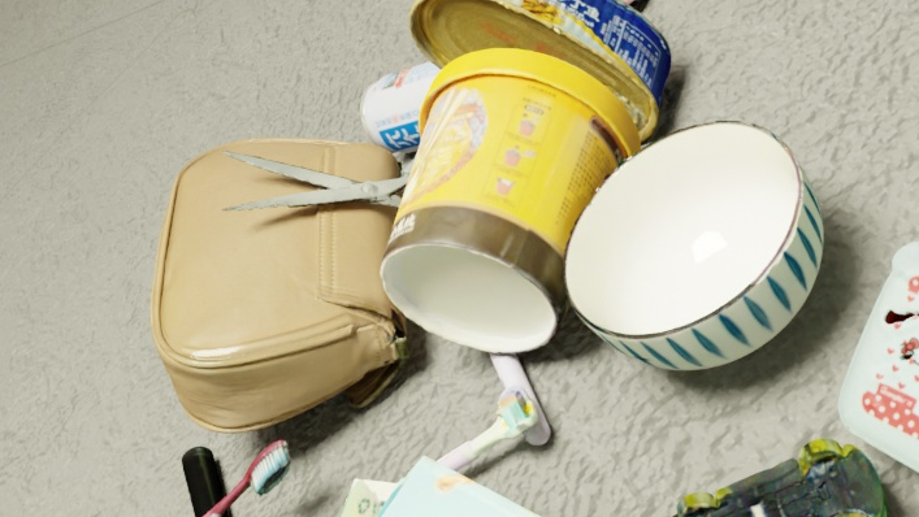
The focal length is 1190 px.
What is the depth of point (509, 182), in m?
0.548
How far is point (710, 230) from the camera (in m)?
0.507
